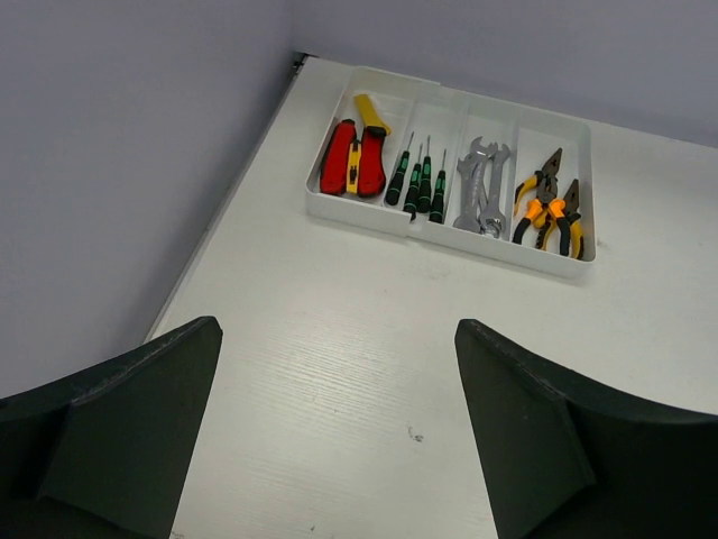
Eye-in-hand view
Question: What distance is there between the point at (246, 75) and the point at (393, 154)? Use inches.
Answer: Straight line: 9.0 inches.

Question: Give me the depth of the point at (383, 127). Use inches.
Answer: About 23.5 inches.

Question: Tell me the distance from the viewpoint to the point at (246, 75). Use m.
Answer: It's about 0.594 metres away.

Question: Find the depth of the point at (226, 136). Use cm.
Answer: Estimated at 58.2 centimetres.

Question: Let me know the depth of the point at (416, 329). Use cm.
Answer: Approximately 48.3 centimetres.

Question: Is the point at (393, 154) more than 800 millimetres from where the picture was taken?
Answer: No.

